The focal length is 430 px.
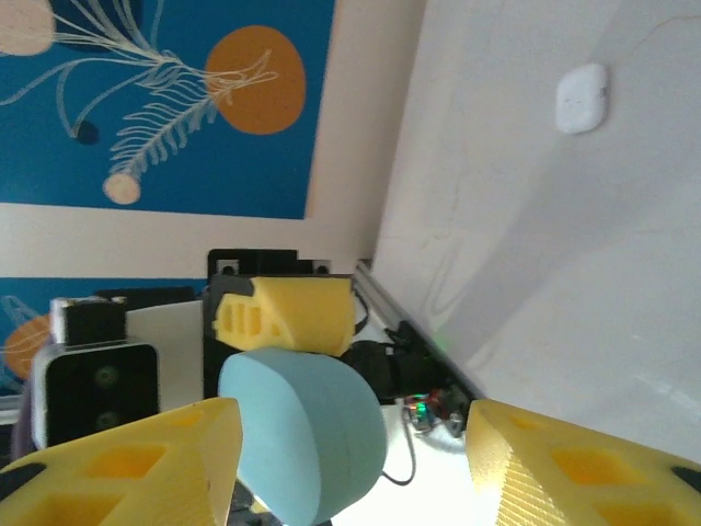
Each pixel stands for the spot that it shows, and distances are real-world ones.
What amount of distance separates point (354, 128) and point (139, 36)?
358 mm

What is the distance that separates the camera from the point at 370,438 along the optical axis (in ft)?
0.348

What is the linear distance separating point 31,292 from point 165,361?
663mm

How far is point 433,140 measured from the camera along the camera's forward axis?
0.643m

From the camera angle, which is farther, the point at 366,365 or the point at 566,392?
the point at 366,365

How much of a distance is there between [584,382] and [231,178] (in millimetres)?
591

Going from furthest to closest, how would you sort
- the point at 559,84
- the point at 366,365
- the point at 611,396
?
the point at 366,365, the point at 559,84, the point at 611,396

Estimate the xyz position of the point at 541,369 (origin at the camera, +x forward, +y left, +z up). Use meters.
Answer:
(0.447, -0.204, -0.114)

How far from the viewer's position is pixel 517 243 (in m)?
0.483

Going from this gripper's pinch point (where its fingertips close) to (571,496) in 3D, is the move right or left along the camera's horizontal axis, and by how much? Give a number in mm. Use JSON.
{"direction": "right", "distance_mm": 28}

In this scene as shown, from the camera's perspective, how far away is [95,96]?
2.027 ft

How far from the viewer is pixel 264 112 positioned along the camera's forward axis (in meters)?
0.704

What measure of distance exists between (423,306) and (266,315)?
0.544m

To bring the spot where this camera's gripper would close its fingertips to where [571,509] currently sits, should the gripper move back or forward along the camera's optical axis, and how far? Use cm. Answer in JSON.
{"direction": "back", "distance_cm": 4.0}

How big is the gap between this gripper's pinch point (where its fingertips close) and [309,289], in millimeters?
57

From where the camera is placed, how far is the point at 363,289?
0.856 m

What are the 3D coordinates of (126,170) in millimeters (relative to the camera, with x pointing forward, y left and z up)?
(671, 347, 143)

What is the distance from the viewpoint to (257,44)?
66.0 centimetres

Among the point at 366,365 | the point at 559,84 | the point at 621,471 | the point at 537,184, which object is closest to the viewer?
the point at 621,471

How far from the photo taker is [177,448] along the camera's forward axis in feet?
0.221

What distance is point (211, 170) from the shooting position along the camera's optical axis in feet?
2.341

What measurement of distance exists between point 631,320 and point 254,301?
350 millimetres

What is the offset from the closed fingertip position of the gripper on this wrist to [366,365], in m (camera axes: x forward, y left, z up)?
(0.468, -0.024, -0.102)

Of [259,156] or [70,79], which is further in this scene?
[259,156]

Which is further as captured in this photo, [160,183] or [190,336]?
[160,183]

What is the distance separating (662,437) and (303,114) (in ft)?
2.095

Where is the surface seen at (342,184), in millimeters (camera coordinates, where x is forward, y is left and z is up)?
(805, 9, 143)
